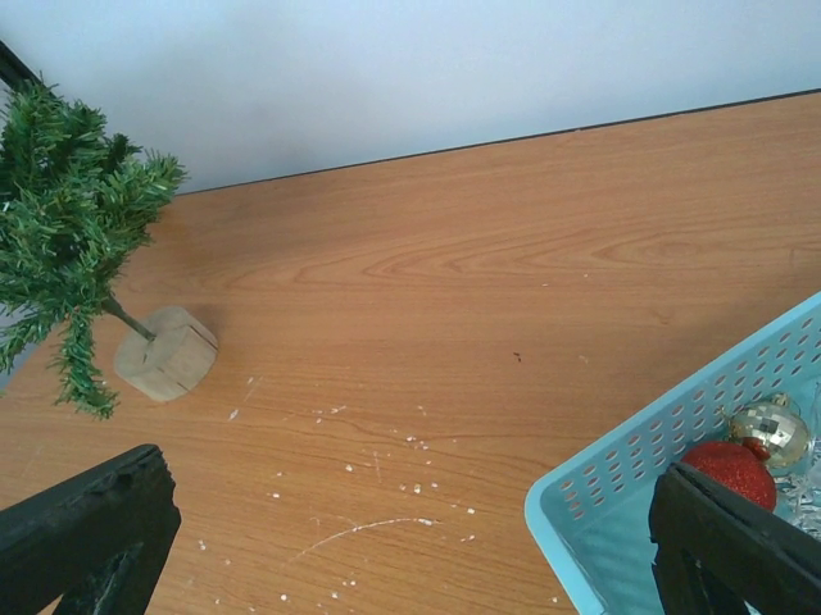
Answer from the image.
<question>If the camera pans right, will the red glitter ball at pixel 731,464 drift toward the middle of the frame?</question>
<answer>yes</answer>
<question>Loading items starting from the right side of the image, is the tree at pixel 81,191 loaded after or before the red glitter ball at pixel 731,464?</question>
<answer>after</answer>
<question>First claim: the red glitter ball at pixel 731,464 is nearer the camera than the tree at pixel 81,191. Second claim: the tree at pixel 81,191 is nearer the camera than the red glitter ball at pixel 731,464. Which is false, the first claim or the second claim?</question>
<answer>the second claim</answer>
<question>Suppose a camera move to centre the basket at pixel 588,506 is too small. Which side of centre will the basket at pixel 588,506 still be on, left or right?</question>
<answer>right</answer>
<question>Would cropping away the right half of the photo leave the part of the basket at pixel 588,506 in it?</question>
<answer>no</answer>
